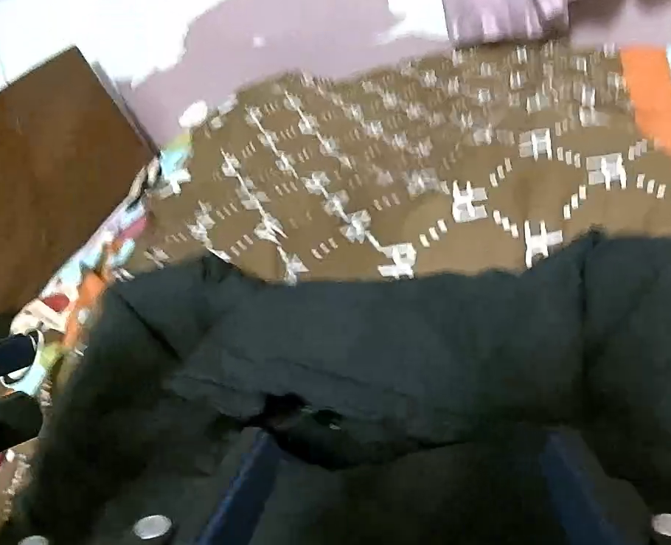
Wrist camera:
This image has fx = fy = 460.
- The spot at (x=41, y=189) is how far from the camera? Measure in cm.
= 98.1
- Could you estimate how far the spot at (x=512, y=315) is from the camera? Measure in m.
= 0.206
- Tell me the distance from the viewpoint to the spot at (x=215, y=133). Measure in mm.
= 778
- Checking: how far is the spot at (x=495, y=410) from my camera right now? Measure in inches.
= 7.2
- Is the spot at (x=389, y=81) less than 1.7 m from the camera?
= yes
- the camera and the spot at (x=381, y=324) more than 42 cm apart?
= no
